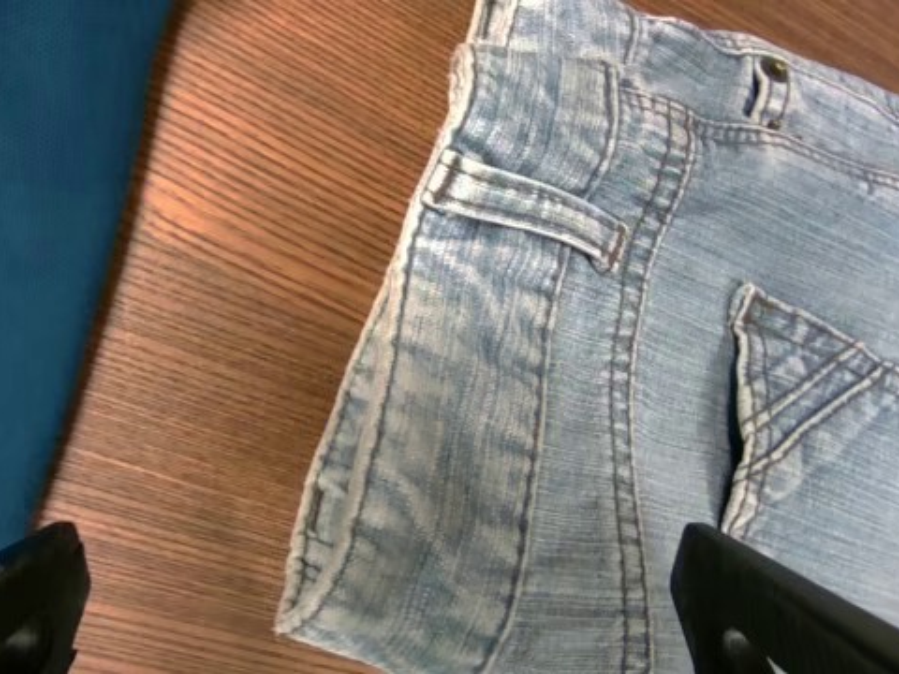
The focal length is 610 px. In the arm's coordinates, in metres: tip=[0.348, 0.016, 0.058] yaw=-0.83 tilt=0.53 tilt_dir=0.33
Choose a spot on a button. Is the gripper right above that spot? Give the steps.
Button: at (772, 66)
Going straight down, the gripper lands at: (325, 476)
Gap right in the image: about 0.135 m
Gap up in the image: about 0.122 m
Image right, in the arm's axes = (cos(yaw), sin(yaw)) = (cos(-0.83), sin(-0.83)) = (0.675, -0.738)
Image up, in the arm's axes = (-sin(yaw), cos(yaw)) = (0.738, 0.675)
Move = gap right * image right + gap up * image up = 0.135 * (0.675, -0.738) + 0.122 * (0.738, 0.675) = (0.181, -0.017) m
Goal = tip + move = (0.348, 0.016) + (0.181, -0.017) = (0.529, -0.001) m
Distance to move = sqrt(0.181^2 + (-0.017)^2) = 0.182 m
Lined up (within 0.02 m)? 0.182 >= 0.02, so no
